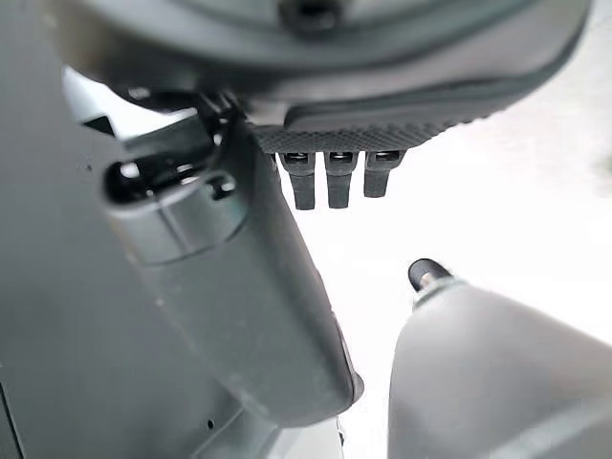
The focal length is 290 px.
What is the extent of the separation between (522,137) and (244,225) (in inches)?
22.70

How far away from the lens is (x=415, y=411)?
2.68 inches

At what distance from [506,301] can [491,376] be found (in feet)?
0.18

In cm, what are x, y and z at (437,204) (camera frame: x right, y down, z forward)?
(23.4, -5.9, 50.5)

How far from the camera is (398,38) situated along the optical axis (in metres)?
0.05

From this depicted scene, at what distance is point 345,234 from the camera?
0.55 metres

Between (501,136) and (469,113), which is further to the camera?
(501,136)

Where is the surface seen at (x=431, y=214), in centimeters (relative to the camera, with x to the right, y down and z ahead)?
(22.5, -4.1, 50.7)

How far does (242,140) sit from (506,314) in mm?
97

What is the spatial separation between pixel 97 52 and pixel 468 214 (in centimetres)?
54.5

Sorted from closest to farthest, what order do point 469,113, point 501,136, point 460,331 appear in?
point 469,113
point 460,331
point 501,136

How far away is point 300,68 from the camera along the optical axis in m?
0.05

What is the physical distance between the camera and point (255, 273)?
61mm

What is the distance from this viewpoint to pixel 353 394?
0.09 meters

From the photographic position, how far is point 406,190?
520 millimetres

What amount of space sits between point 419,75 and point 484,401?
0.07 m

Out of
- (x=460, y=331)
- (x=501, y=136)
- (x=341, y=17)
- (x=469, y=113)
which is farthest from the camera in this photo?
(x=501, y=136)

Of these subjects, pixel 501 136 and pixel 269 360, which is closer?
pixel 269 360

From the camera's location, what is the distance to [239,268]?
59 millimetres

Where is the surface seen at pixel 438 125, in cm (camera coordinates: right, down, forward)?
(3.3, -2.8, 7.1)

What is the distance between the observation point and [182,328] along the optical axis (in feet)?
0.21

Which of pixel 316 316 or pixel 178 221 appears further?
pixel 316 316

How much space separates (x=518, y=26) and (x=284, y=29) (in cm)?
3.8
